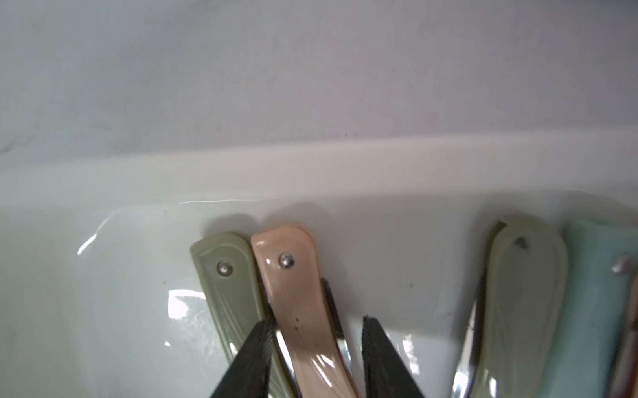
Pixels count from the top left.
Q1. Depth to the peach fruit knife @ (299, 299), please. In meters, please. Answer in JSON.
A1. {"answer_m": 0.096}

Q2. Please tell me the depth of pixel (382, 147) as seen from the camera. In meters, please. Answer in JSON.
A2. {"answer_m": 0.093}

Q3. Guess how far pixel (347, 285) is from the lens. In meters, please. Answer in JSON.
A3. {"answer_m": 0.103}

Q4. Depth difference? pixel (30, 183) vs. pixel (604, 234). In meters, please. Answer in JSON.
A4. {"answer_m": 0.024}

